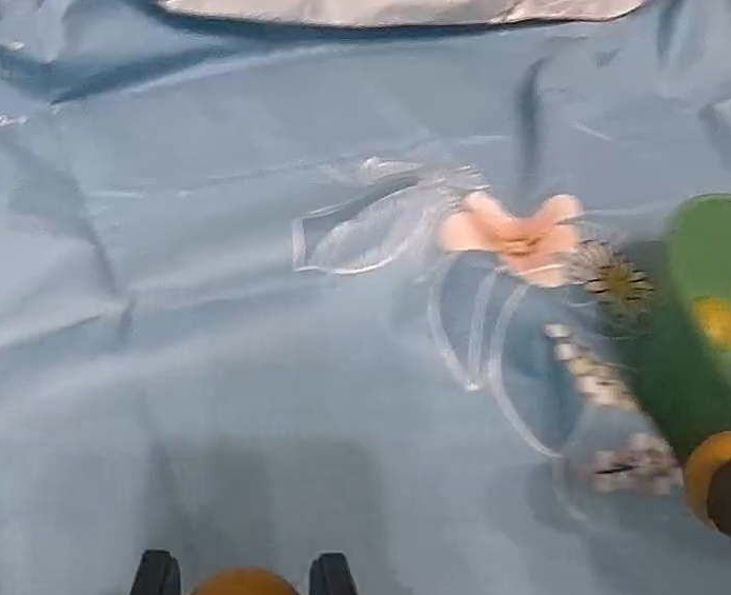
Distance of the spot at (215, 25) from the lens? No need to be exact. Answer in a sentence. The z-distance from the camera to the spot at (215, 25) is 0.50 meters.
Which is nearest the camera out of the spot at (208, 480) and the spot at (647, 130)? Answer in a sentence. Between the spot at (208, 480) and the spot at (647, 130), the one more in the foreground is the spot at (208, 480).
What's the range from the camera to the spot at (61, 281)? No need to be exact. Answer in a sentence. The spot at (61, 281) is at a depth of 0.27 meters.
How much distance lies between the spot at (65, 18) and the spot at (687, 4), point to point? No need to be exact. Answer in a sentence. The estimated distance from the spot at (687, 4) to the spot at (65, 18) is 0.66 meters.
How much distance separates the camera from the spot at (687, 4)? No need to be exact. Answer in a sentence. From the viewpoint of this photo, the spot at (687, 4) is 0.64 meters away.
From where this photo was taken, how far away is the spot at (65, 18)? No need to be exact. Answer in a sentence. The z-distance from the camera to the spot at (65, 18) is 0.41 meters.
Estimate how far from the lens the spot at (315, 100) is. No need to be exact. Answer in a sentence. The spot at (315, 100) sits 0.48 meters from the camera.
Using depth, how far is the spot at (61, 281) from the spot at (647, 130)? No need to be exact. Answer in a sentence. The spot at (61, 281) and the spot at (647, 130) are 0.53 meters apart.
